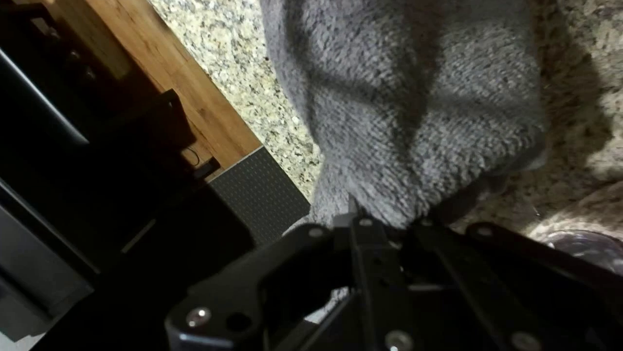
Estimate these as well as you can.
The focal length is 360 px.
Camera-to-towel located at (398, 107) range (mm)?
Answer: 142
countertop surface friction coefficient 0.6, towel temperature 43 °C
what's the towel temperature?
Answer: 43 °C
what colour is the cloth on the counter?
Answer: grey
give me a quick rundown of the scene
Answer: The camera looks past a black gripper at a bunched grey towel on a speckled stone counter. Part of a clear, shiny object shows at the right edge. Wood flooring, a dark textured mat and dark objects are on the left.
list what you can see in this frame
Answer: A grey towel on a speckled stone counter, a black gripper, part of a clear shiny object, a wood floor, a dark mat and some black items at the left.
